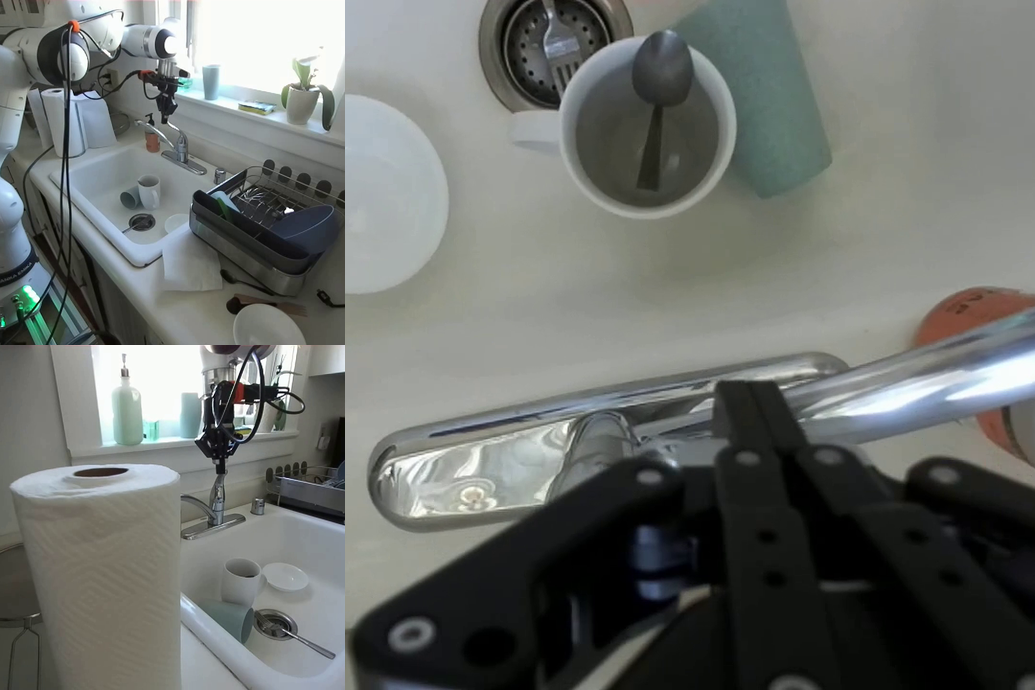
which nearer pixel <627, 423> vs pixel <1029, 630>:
pixel <1029, 630>
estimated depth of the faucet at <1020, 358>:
23.1 cm
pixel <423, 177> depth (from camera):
48.9 cm
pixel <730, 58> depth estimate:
44.7 cm
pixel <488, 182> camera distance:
51.8 cm
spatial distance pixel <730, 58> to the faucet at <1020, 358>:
29.5 cm
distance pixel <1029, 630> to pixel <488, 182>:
50.0 cm
